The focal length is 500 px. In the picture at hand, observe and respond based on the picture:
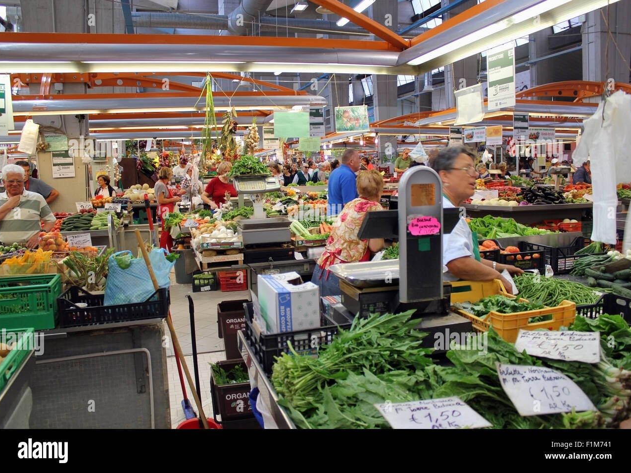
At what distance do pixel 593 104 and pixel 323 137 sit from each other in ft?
19.1

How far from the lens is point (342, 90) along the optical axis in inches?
1470

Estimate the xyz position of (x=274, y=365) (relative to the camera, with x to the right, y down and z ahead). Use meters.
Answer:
(-0.18, 0.55, 2.13)

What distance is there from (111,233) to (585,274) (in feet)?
22.2

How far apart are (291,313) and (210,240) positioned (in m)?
4.33

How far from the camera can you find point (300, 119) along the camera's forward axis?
7922 millimetres

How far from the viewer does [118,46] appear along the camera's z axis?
4.24 meters

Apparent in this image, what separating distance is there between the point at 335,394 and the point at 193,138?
47.9 feet

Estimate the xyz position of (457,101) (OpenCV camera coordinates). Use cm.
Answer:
(175, -166, 612)

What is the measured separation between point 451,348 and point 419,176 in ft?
2.54

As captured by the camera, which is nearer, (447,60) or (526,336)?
(526,336)

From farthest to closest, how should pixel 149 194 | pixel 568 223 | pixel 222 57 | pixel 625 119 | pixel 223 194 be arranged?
pixel 149 194, pixel 223 194, pixel 568 223, pixel 222 57, pixel 625 119

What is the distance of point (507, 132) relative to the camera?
14.9 m

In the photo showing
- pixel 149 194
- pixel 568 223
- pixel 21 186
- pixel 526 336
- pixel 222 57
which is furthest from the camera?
pixel 149 194

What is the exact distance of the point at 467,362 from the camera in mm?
1919

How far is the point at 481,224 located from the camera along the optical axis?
22.9ft

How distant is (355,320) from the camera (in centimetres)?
231

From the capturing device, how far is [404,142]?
26804 millimetres

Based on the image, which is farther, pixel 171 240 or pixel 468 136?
pixel 468 136

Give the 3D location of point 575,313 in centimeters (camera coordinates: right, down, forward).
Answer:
(145, 43, 278)

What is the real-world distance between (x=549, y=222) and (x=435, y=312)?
7.07 metres

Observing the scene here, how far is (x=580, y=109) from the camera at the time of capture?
1038cm
